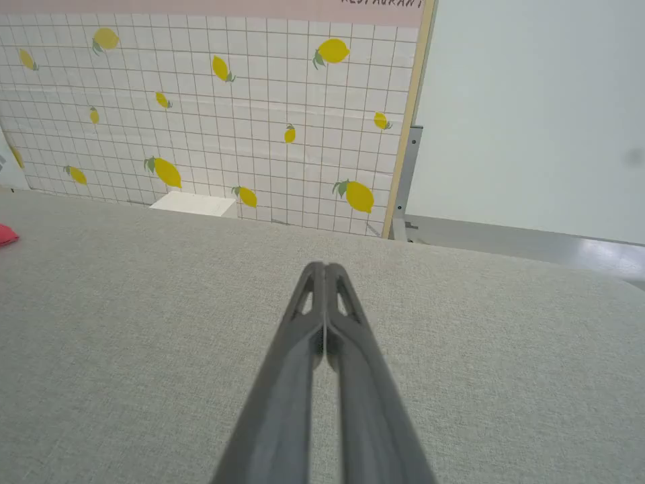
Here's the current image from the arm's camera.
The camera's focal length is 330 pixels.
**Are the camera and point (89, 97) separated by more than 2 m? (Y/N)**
N

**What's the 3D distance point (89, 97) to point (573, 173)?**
1.435 m

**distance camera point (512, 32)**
0.844 m

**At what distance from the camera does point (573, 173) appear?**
1.001 m

